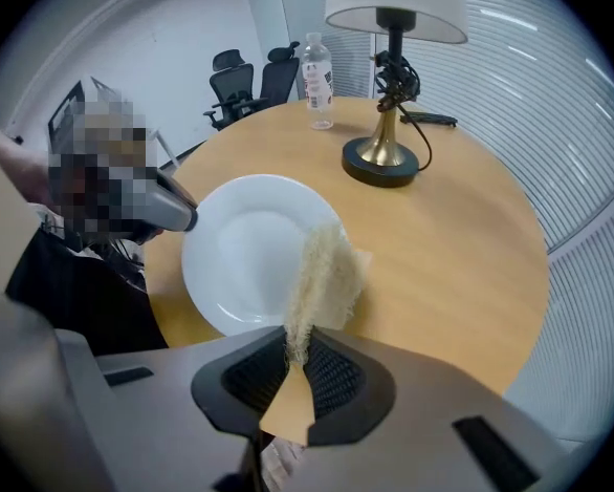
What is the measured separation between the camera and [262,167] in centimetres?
29.2

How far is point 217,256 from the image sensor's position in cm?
12.7

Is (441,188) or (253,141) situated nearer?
(441,188)

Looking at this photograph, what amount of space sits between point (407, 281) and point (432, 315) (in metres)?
0.044

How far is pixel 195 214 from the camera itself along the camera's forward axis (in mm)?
119

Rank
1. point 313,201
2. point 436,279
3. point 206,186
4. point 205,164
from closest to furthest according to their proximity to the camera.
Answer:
point 313,201 < point 436,279 < point 206,186 < point 205,164

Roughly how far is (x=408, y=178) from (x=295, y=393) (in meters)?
0.304

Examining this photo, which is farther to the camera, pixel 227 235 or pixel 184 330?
pixel 184 330

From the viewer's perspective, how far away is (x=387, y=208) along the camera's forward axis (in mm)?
205

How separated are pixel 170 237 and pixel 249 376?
0.290 metres

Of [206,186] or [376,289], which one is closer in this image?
[376,289]

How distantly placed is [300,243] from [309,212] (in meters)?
0.026

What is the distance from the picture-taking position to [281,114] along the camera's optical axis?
47.6 centimetres

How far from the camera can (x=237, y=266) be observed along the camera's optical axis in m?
0.128

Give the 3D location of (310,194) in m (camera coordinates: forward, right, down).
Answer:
(0.118, 0.003, -0.039)

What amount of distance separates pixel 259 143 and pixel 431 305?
46.8cm

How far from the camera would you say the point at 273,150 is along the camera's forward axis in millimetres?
324

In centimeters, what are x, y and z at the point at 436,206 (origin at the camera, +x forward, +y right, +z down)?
(19.8, 19.4, -6.1)

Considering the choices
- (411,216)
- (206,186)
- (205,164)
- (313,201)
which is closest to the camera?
(313,201)

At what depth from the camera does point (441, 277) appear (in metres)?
0.148

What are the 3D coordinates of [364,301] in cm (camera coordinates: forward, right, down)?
(14.9, 5.7, 5.5)

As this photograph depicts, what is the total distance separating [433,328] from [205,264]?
0.228 meters

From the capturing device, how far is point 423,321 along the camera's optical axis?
0.425 ft
